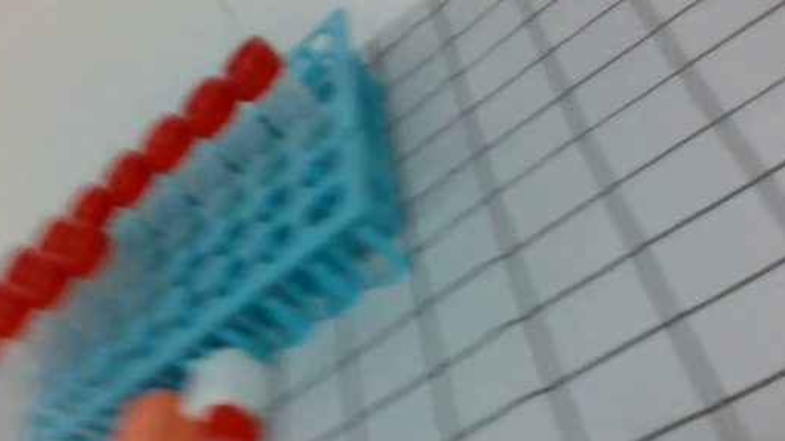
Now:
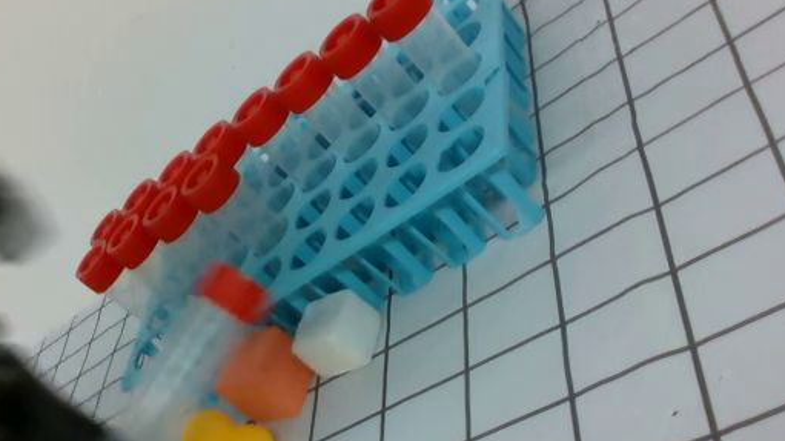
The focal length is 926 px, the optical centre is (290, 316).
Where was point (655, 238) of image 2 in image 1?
[515, 281]
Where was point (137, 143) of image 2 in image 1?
[5, 206]
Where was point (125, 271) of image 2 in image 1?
[3, 340]
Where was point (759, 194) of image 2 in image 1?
[604, 235]
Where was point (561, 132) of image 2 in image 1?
[421, 180]
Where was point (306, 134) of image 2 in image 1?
[175, 193]
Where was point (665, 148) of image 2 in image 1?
[517, 193]
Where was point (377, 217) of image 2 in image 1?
[254, 276]
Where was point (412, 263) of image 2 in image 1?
[290, 317]
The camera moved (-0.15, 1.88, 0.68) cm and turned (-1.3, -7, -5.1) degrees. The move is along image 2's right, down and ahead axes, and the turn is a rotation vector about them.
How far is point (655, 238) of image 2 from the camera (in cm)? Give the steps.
Match in image 1: (515, 281)
Lens distortion: small
Corrected for the turn = (515, 281) rotated by (1.3, 7, 5.1) degrees = (643, 284)
Shift in y = 284 − 238 = 46 px
Pixels from centre = 284 − 316 = -32 px
Depth = (focal length × move down − pixels from centre × move ahead) ÷ shift = (926 × 1.88 − (-32) × 0.68) ÷ 46 = (1740.88 − (-21.76)) ÷ 46 = 1762.64 ÷ 46 = 38.3 cm
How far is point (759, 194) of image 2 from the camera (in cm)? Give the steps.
Match in image 1: (604, 235)
Lens distortion: small
Corrected for the turn = (604, 235) rotated by (1.3, 7, 5.1) degrees = (744, 244)
Shift in y = 244 − 194 = 50 px
Pixels from centre = 244 − 316 = -72 px
Depth = (focal length × move down − pixels from centre × move ahead) ÷ shift = (926 × 1.88 − (-72) × 0.68) ÷ 50 = (1740.88 − (-48.96)) ÷ 50 = 1789.84 ÷ 50 = 35.8 cm
